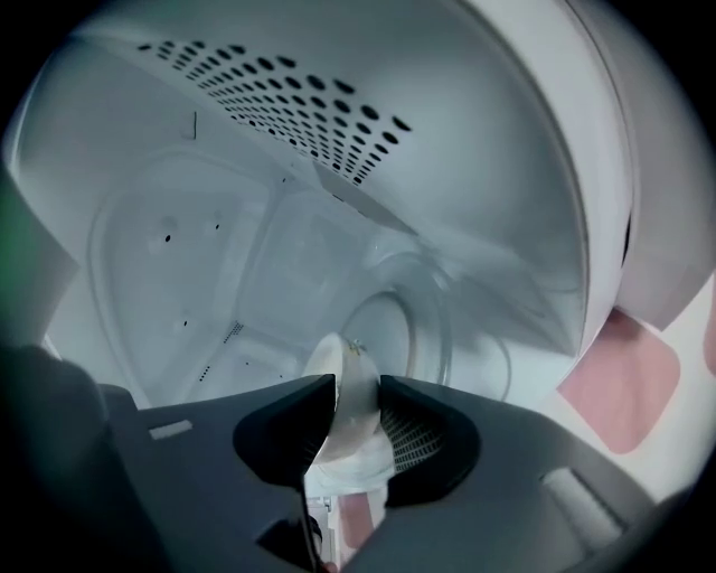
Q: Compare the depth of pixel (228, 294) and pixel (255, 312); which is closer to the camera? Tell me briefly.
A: Pixel (228, 294), I think.
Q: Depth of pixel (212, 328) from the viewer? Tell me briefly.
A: The camera is 20.1 centimeters from pixel (212, 328).
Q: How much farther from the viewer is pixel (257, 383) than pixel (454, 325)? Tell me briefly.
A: 14.4 centimeters, approximately.
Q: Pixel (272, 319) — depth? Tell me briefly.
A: 29.2 centimeters or so.
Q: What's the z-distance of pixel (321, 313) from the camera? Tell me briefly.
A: Depth: 30.0 centimeters.
